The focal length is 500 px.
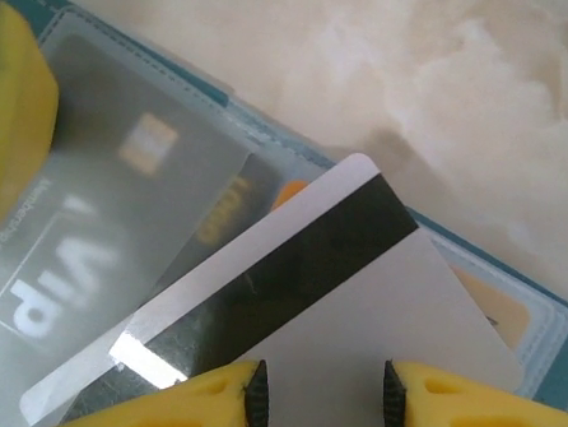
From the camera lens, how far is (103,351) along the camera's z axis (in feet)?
0.33

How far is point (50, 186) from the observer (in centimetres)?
11.3

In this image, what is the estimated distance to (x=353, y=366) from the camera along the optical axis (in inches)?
3.73

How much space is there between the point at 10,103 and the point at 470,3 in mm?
90

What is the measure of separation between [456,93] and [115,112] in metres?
0.07

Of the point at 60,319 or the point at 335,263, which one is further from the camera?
the point at 60,319

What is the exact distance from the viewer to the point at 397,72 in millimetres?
106

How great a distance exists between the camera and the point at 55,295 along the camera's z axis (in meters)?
0.12

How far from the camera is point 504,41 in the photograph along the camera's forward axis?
0.343ft

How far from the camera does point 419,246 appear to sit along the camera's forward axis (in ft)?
0.30

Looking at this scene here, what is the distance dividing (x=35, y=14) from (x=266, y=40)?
0.05 m

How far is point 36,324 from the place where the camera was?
0.380 feet

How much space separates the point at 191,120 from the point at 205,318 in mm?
42

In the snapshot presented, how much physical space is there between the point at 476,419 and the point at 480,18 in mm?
81

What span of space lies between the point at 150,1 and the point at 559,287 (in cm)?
11.0

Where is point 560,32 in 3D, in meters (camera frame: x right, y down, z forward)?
(0.061, -0.040, 0.104)

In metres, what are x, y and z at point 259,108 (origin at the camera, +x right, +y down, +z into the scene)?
(-0.005, -0.023, 0.109)

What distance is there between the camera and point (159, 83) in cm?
11.0

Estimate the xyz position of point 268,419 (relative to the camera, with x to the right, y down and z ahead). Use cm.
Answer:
(-0.3, 3.9, 9.6)
